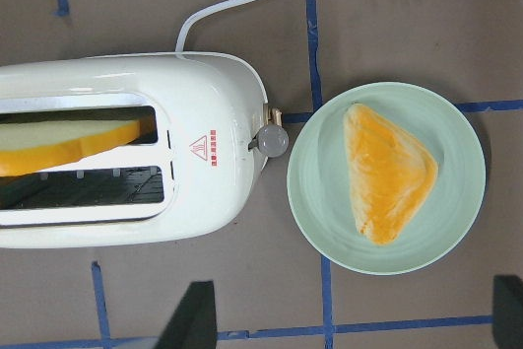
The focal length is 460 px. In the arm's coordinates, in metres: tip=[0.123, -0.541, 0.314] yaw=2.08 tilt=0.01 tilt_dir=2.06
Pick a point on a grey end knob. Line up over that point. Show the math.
Grey end knob: pixel (270, 141)
Going straight down, the gripper lands at: (326, 150)
Offset right in the picture ≈ -0.045 m
Offset up in the picture ≈ 0.028 m
Picture right, in the arm's axes = (cos(yaw), sin(yaw)) = (cos(2.08), sin(2.08)) = (-0.487, 0.873)
Picture up, in the arm's axes = (-sin(yaw), cos(yaw)) = (-0.873, -0.487)
Move = offset right × picture right + offset up × picture up = -0.045 × (-0.487, 0.873) + 0.028 × (-0.873, -0.487) = (-0.003, -0.053) m
Goal = tip + move = (0.123, -0.541) + (-0.003, -0.053) = (0.120, -0.594) m
Length of the move = √((-0.003)² + (-0.053)²) = 0.053 m
Already lined up (within 0.02 m)? 0.053 ≥ 0.02, so no
